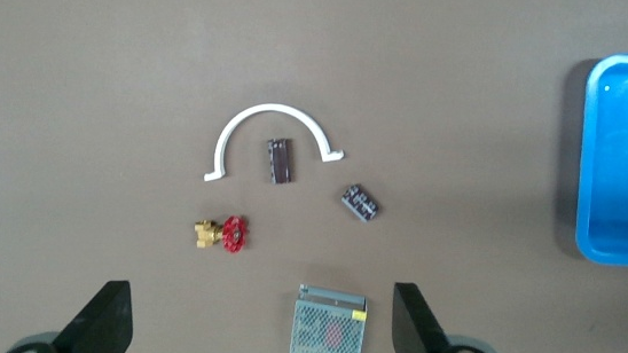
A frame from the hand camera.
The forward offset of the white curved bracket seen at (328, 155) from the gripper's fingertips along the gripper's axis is 446 millimeters.
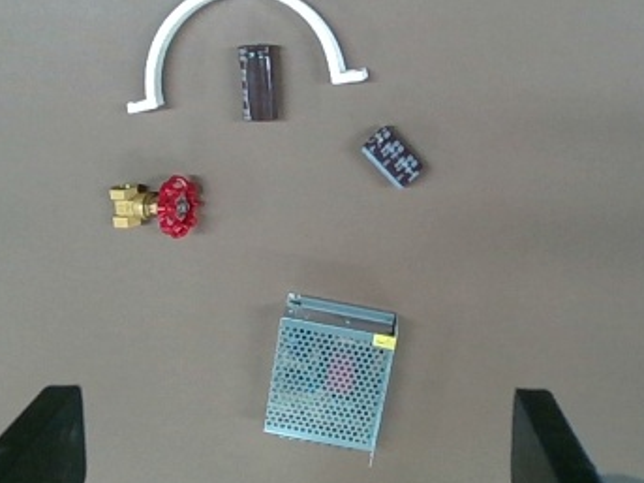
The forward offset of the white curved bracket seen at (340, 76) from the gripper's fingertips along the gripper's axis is 429 millimeters.
